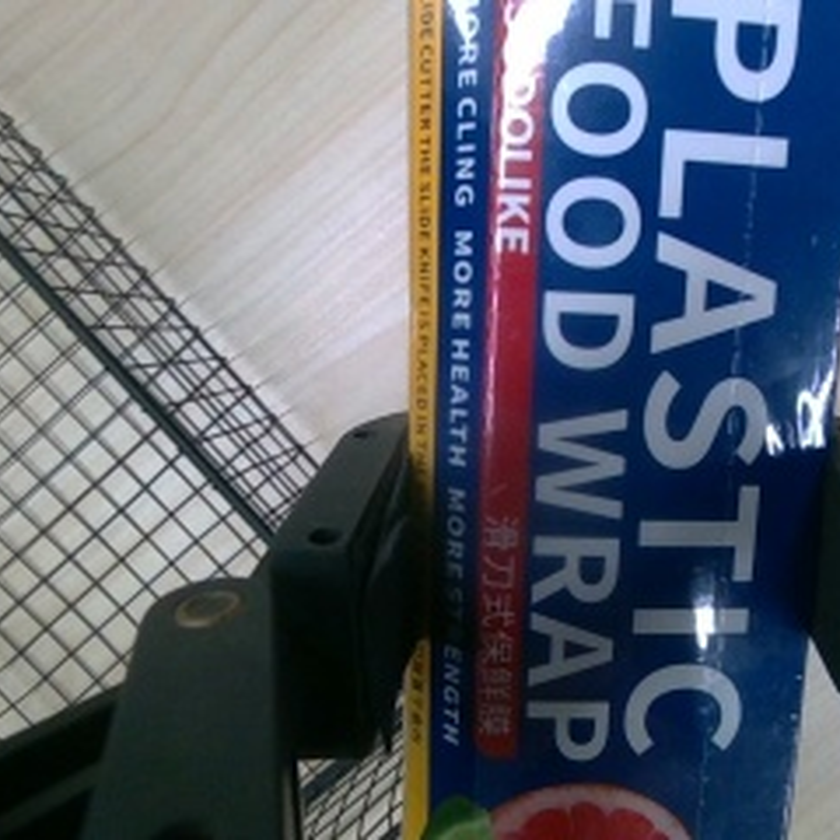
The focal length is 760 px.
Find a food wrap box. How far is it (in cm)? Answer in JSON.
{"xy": [638, 127], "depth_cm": 7.1}
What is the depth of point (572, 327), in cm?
7.4
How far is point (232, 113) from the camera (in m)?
0.252
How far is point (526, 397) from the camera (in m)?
0.075
